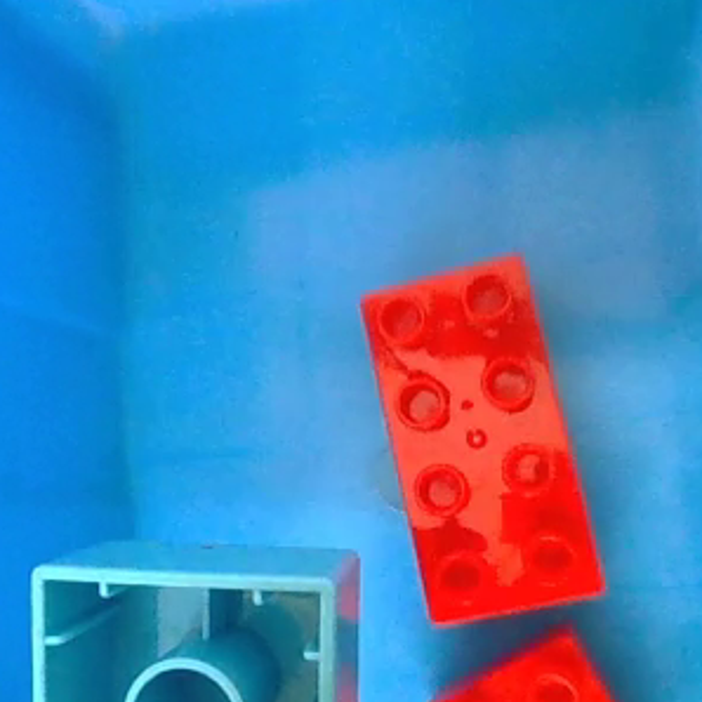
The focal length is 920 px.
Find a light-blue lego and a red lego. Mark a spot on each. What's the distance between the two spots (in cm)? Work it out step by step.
Light-blue lego: at (173, 648), depth ≈ 11.0 cm
Red lego: at (502, 540), depth ≈ 16.4 cm
Difference in the image plane ≈ 5.0 cm
Depth difference = 16.4 - 11.0 = 5.4 cm
Distance = sqrt(difference in the image plane^2 + depth difference^2) = sqrt(5.0^2 + 5.4^2) = 7.4 cm
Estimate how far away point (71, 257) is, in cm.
19.2
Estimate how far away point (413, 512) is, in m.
0.167
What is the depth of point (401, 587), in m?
0.187
